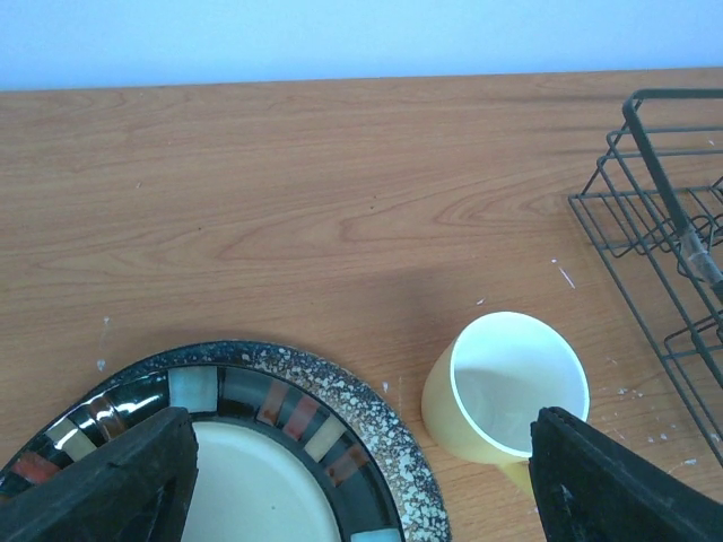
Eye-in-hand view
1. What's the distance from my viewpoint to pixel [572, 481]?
76 millimetres
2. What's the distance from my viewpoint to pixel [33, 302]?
327 millimetres
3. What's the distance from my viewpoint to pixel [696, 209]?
471 millimetres
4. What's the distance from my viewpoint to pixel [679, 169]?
497 millimetres
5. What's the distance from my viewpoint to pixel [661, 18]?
524 millimetres
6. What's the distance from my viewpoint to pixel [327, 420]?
252 millimetres
